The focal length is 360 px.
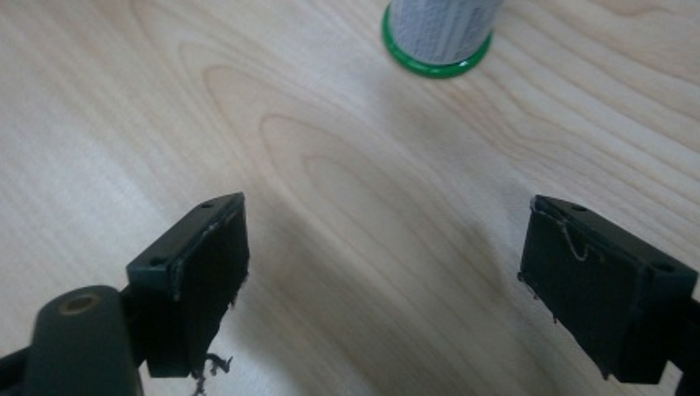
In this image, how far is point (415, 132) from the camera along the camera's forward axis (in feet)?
0.403

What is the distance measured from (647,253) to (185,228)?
0.088 m

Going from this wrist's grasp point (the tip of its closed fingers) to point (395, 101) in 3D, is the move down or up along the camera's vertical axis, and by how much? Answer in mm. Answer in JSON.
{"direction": "up", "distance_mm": 40}

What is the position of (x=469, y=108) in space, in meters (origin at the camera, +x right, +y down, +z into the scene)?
(0.042, -0.031, 0.124)

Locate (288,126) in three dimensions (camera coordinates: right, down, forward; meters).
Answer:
(-0.021, -0.025, 0.125)

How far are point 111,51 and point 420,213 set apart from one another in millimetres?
129

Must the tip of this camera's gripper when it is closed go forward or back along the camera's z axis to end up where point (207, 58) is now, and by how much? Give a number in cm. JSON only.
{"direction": "forward", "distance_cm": 1.9}

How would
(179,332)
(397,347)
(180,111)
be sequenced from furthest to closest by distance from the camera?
(180,111) > (397,347) > (179,332)

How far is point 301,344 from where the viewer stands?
108mm

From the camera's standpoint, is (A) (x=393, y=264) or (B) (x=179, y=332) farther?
(A) (x=393, y=264)

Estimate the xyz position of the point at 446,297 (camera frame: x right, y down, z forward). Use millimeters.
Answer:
(30, 31, 110)

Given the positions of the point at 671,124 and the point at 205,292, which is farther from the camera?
the point at 671,124

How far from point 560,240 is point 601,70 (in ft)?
0.272

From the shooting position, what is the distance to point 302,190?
11.9 centimetres

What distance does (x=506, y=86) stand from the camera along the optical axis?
0.126 metres

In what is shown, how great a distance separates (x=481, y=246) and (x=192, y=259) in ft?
0.278

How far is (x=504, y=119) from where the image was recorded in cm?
12.3

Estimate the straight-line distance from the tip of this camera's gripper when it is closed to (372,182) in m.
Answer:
0.014

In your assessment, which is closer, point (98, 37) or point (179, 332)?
point (179, 332)

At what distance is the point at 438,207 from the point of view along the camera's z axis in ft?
0.383

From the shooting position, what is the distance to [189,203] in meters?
0.119

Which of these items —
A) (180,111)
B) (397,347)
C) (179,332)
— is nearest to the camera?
(179,332)

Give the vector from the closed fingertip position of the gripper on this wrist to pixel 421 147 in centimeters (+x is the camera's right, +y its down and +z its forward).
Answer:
(1.6, -2.3, 0.9)

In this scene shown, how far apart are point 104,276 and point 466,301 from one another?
4.51 inches

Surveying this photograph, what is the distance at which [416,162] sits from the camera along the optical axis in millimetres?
120

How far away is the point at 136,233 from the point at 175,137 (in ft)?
0.114

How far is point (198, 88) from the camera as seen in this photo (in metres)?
0.129
